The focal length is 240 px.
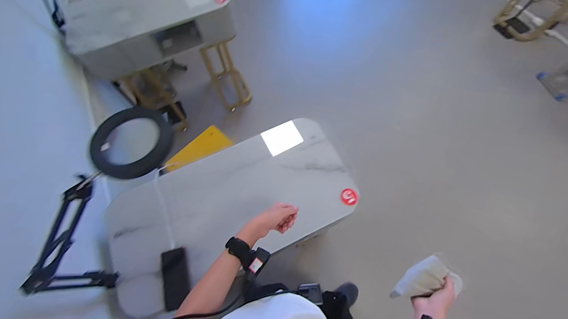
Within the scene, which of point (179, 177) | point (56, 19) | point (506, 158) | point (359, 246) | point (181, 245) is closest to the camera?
point (181, 245)

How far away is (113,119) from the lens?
0.487 meters

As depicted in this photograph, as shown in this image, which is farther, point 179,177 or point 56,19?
point 56,19

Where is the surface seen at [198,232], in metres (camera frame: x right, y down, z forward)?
(-0.287, 0.244, 0.805)

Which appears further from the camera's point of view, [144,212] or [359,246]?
[359,246]

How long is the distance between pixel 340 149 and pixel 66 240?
2016 mm

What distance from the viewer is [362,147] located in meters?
2.231

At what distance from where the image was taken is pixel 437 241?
5.993 ft

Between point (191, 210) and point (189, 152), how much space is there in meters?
0.588

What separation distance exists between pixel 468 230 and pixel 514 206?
320 millimetres

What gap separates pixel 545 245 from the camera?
4.559 feet

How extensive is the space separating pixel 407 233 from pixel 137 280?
191.0cm

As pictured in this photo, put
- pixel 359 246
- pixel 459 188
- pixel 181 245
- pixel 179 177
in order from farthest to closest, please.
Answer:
pixel 359 246
pixel 459 188
pixel 179 177
pixel 181 245

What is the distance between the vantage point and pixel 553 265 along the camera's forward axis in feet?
4.384

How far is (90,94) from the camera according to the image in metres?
1.455

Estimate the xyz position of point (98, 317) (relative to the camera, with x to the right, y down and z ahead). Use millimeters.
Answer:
(-505, 433, 656)

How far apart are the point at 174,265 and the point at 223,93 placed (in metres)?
1.628

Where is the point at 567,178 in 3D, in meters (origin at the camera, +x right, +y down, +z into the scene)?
(1.587, 0.107, 1.345)

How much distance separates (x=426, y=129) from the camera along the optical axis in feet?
6.569

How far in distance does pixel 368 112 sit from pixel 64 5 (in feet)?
7.293

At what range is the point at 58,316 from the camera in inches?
21.49

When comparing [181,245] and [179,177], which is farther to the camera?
[179,177]

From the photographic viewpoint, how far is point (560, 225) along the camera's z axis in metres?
1.353
